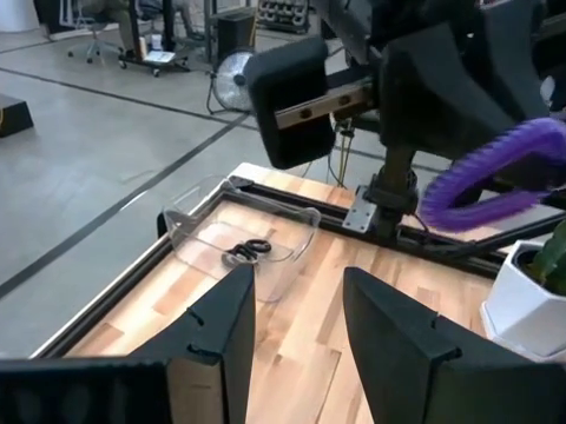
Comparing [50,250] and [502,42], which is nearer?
[502,42]

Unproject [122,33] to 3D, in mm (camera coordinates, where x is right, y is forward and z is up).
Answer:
(-1749, 4074, 1939)

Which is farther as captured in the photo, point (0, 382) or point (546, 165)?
point (546, 165)

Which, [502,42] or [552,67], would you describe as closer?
[502,42]

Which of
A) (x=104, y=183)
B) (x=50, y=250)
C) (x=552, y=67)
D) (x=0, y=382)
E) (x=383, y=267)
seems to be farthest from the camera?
(x=104, y=183)

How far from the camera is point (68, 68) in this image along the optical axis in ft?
13.844

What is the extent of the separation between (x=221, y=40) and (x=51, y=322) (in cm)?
348.6

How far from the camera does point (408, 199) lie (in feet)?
2.303

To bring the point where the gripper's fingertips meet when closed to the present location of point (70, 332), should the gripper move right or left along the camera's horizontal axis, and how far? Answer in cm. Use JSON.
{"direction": "left", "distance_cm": 32.9}

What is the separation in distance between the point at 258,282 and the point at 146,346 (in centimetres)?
64.1

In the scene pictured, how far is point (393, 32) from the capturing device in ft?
0.595

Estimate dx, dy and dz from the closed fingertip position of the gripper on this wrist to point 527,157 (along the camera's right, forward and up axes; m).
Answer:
(0.085, 0.034, 0.040)

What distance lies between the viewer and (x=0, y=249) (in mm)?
1917

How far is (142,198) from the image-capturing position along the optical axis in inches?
92.91

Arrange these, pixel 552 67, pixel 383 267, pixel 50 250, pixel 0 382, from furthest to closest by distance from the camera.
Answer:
pixel 50 250, pixel 383 267, pixel 552 67, pixel 0 382

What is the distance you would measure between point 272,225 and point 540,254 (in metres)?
0.481

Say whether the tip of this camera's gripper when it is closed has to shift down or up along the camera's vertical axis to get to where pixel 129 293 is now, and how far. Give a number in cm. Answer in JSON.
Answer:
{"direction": "down", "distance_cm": 12.1}

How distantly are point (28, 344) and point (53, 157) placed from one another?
64.76 inches

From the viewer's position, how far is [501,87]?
16.2 centimetres

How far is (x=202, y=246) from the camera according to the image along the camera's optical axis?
0.758 metres

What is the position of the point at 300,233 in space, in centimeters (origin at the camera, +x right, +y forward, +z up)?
(3.5, 81.7, -4.7)

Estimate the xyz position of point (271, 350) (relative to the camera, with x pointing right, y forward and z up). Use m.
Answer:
(-0.018, 0.580, -0.211)

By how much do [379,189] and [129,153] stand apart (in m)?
2.522

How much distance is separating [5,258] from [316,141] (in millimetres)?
2209

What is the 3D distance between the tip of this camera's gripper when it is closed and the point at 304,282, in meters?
0.605

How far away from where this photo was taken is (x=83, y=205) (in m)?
2.263

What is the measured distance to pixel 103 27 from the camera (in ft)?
13.968
